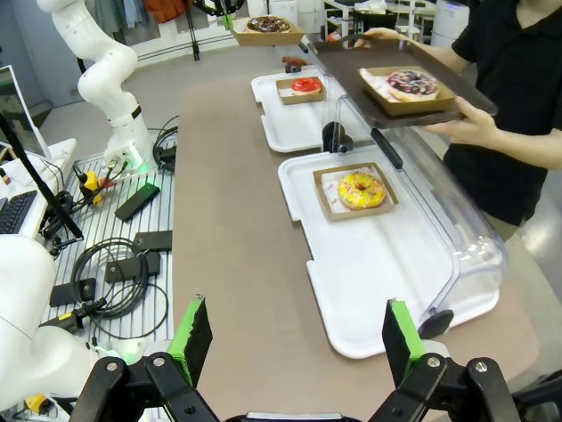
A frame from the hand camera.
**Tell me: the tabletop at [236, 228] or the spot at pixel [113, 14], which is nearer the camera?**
the tabletop at [236, 228]

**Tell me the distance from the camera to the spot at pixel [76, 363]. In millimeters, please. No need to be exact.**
around 371 mm

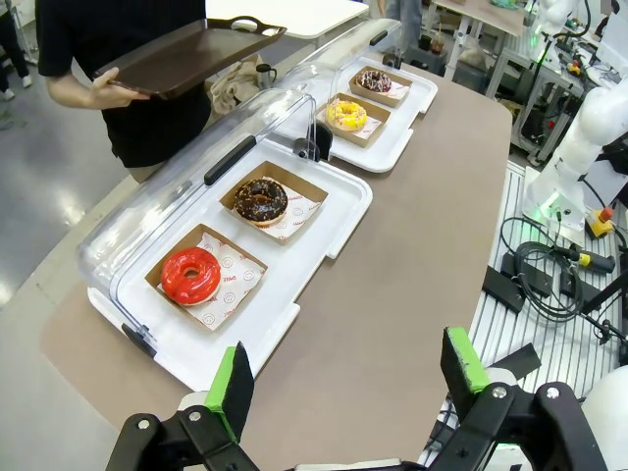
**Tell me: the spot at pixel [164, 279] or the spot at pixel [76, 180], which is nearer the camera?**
the spot at pixel [164, 279]

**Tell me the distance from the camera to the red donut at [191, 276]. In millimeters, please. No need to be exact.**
around 504 mm

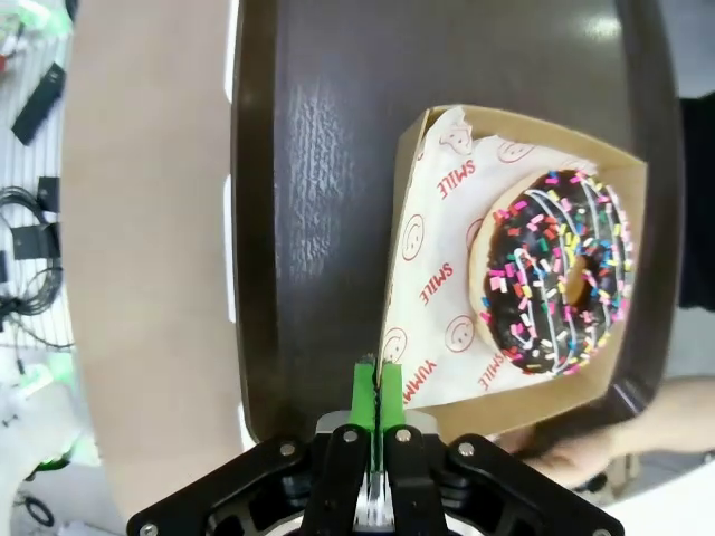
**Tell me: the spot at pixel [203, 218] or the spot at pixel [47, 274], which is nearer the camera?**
the spot at pixel [203, 218]

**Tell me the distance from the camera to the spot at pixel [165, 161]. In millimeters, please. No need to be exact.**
around 419 mm

